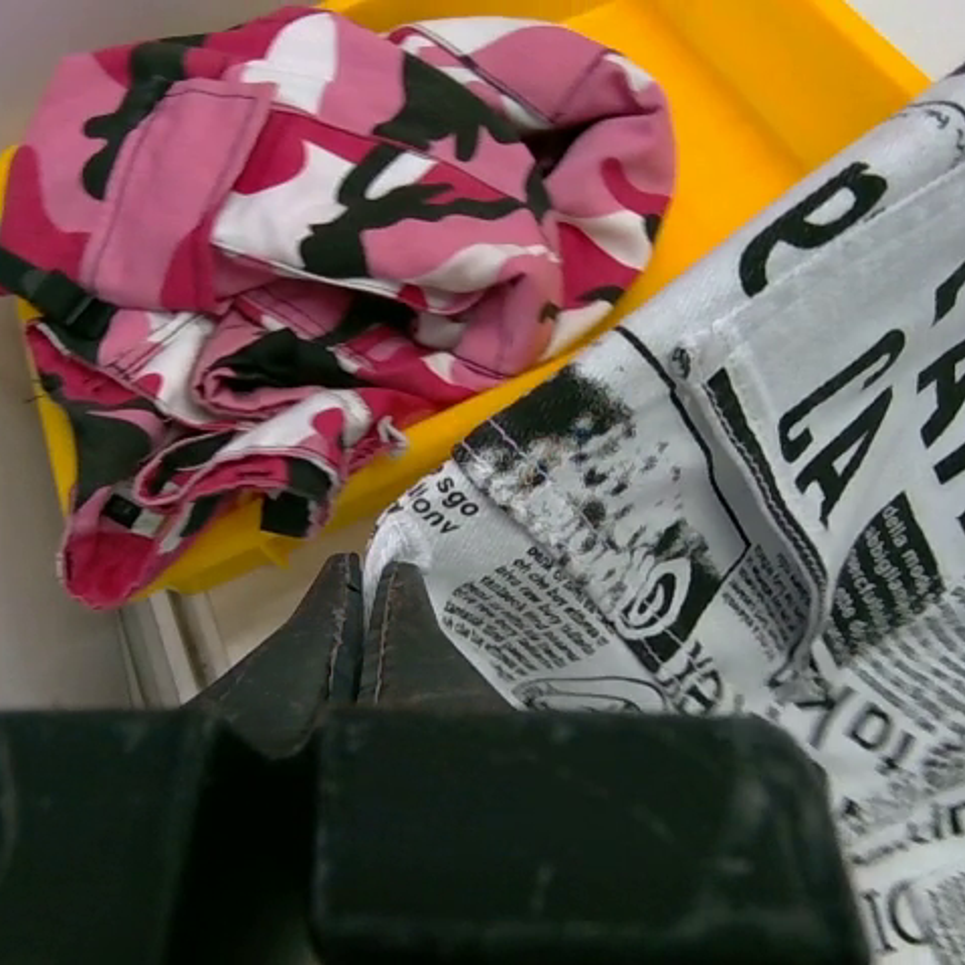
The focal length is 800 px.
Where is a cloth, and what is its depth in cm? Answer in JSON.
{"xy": [334, 227], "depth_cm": 28.4}
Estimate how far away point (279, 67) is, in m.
0.330
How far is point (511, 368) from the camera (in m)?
0.289
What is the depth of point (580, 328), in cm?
32.6
